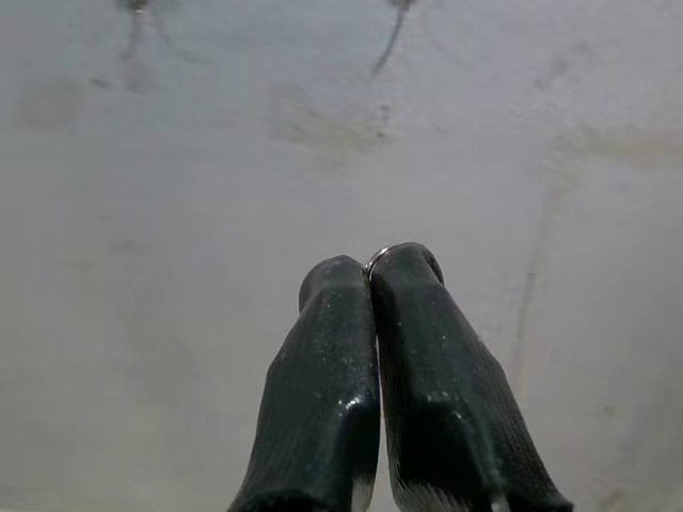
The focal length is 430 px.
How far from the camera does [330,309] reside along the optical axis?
0.070 metres

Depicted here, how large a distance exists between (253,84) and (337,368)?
0.464 meters

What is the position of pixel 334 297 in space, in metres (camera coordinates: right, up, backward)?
(0.000, -0.008, -0.073)

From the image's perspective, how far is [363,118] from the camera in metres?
0.471

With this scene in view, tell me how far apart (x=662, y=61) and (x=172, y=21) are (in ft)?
1.581

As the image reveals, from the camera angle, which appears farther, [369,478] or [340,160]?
[340,160]

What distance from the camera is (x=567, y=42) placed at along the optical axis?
1.351 feet

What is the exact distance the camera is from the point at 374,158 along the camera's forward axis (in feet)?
1.598

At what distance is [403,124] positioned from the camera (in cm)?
46.6

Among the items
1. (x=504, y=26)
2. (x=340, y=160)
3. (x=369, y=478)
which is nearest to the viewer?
(x=369, y=478)

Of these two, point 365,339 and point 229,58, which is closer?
point 365,339

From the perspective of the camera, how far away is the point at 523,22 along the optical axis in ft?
1.348

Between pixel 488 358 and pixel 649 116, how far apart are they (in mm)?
486

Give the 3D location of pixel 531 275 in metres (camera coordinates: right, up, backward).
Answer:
(0.233, -0.030, -0.515)

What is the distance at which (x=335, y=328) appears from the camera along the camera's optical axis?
6.6cm

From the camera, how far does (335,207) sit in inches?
20.39

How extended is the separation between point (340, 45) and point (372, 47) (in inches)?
1.29

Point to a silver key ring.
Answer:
(376, 257)
